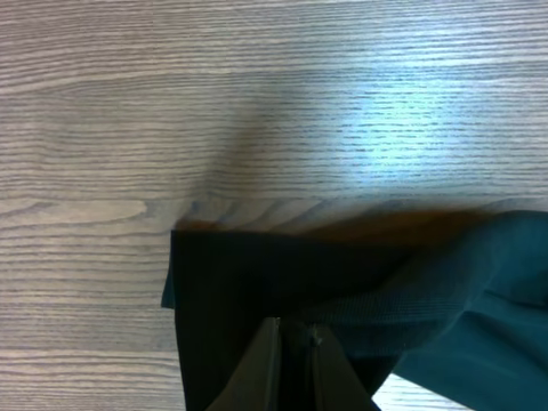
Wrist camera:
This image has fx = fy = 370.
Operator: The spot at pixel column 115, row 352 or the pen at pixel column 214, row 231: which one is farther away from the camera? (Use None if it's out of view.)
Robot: None
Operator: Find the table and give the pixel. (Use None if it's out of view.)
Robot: column 413, row 114
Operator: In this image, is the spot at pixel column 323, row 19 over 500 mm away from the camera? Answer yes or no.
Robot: no
